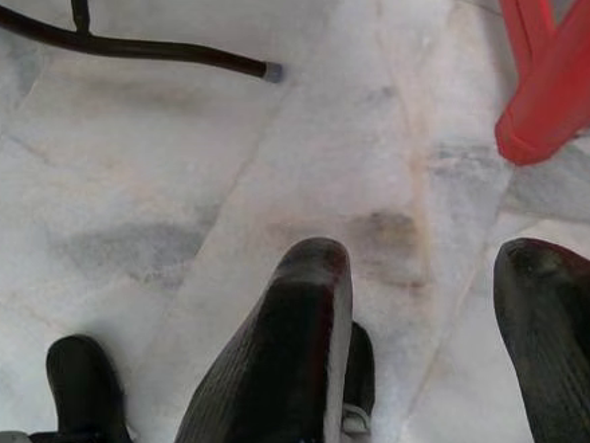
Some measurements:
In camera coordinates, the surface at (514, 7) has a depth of 0.59 metres.
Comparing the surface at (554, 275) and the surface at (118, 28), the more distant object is the surface at (118, 28).
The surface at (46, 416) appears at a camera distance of 0.69 metres.
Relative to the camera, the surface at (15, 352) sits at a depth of 0.71 metres.
